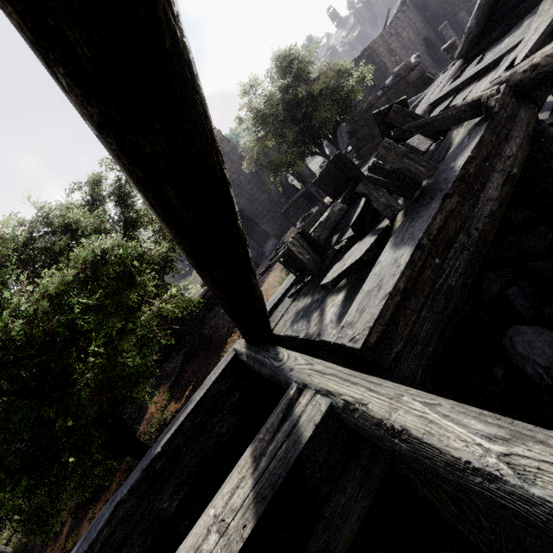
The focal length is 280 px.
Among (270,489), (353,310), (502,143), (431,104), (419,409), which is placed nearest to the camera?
(419,409)

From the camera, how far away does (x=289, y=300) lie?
14.6 feet

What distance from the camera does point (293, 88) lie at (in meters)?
13.7

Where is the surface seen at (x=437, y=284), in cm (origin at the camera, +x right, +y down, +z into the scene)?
(155, 8, 265)

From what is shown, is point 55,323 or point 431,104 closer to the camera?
point 55,323

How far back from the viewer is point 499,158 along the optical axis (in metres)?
3.37

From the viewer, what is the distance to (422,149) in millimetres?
2828

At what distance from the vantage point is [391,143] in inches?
113

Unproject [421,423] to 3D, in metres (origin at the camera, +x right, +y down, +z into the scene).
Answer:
(0.74, 0.75, 1.41)

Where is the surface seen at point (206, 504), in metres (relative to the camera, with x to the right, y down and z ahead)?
(-1.02, 3.33, 4.05)

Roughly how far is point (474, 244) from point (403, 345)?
4.60 ft

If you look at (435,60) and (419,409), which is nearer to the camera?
(419,409)

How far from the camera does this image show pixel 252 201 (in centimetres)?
2028

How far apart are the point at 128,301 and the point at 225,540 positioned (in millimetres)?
4129

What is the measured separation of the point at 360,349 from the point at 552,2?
7.44 metres

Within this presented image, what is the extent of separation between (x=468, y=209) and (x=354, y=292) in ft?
4.93

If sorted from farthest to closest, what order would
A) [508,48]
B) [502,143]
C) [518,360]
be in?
[508,48]
[518,360]
[502,143]

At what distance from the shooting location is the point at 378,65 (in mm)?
20188

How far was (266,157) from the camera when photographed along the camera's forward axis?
74.6 feet

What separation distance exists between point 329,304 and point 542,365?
3863 millimetres

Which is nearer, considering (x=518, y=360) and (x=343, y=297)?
(x=343, y=297)

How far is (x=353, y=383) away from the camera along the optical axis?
6.45 ft

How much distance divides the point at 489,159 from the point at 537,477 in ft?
11.4
